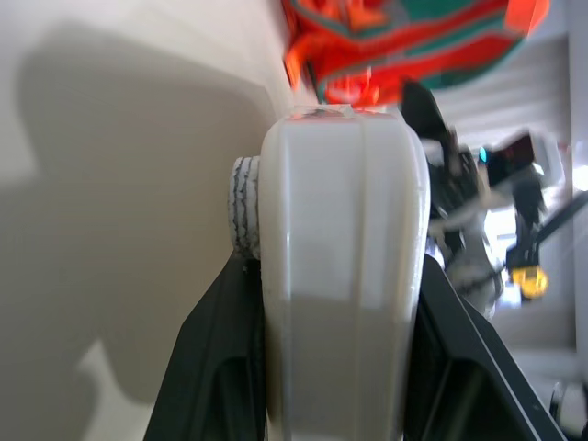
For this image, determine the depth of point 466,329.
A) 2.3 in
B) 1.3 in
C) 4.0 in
A
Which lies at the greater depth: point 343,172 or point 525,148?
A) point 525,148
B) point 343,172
A
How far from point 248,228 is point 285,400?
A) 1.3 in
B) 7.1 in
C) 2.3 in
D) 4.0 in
A
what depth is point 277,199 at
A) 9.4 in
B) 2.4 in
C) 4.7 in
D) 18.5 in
B
